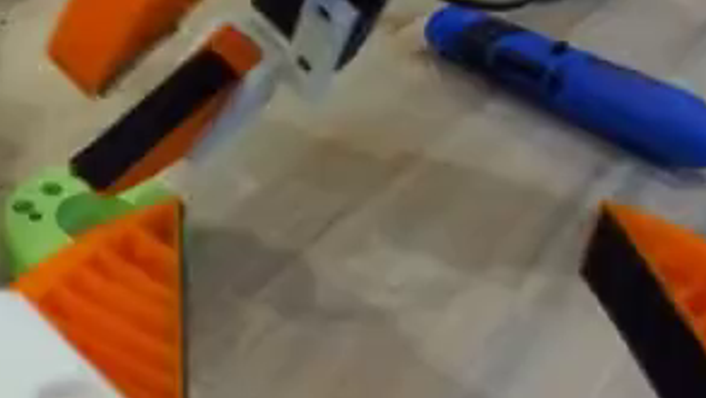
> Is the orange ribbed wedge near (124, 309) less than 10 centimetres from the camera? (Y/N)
N
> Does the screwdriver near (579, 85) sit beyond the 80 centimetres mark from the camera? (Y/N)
N
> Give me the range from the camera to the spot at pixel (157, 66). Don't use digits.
fifty-five centimetres
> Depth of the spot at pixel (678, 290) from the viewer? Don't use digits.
fifteen centimetres
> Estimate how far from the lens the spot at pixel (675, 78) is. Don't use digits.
seventy-three centimetres
